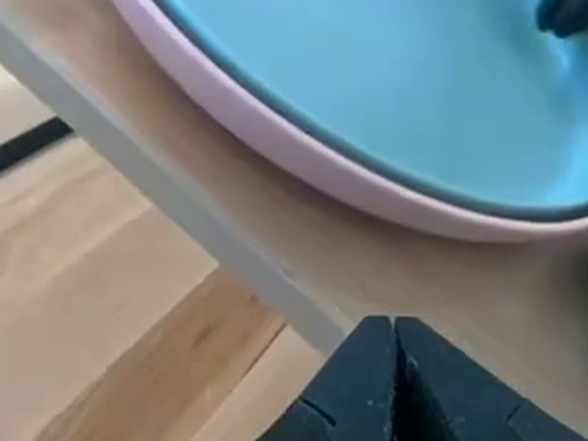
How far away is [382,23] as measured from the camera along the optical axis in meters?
0.21

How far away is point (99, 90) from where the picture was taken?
0.15 m

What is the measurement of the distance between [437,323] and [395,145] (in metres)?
0.05

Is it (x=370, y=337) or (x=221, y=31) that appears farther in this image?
(x=221, y=31)

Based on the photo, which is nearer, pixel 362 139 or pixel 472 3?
pixel 362 139

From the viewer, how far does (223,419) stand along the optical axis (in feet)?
0.93

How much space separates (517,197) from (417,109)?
3.8cm

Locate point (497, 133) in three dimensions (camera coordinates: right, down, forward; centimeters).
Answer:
(6.3, -2.7, 20.2)

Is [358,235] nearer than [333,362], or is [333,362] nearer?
[333,362]

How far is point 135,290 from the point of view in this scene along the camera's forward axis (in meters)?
0.30

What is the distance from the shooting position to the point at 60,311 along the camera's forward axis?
28.0 cm

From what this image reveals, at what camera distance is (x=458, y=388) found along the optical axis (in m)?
0.07

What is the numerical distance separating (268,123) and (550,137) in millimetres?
111

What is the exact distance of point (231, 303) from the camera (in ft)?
1.05

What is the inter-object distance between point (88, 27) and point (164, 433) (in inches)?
6.68

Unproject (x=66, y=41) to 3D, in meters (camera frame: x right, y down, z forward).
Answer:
(-0.053, -0.042, 0.159)

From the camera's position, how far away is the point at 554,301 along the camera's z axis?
0.18m

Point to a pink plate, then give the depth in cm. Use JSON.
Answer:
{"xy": [292, 145], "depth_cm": 14.9}
